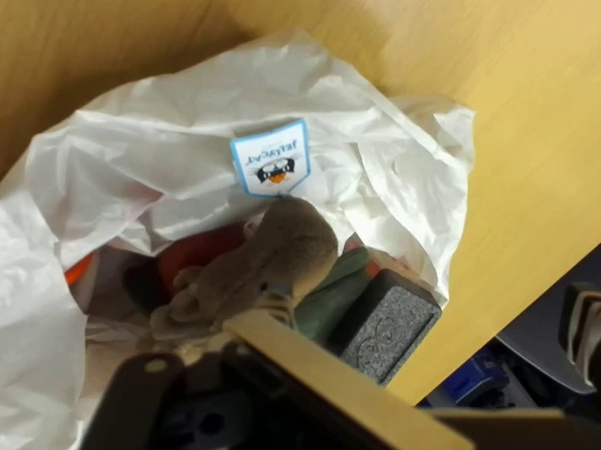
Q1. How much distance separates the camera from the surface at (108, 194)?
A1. 21.8 cm

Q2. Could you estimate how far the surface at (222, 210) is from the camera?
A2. 25.8 cm

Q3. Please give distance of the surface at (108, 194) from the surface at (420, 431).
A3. 17.7 cm

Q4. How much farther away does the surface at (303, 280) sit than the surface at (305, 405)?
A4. 14.0 cm

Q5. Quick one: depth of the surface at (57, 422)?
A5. 21.9 cm

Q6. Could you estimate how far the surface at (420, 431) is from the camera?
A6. 7.7 cm

